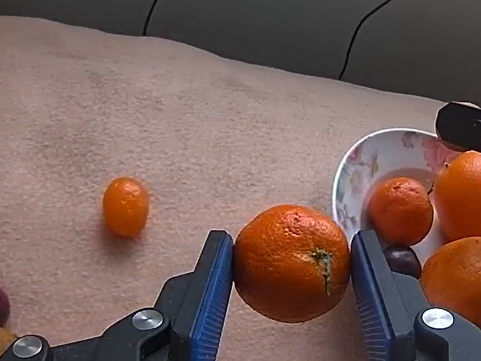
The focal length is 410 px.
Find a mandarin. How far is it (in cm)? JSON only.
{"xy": [292, 264], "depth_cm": 10.6}
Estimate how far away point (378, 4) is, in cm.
45.7
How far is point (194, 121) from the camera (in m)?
0.26
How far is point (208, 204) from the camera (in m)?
0.22
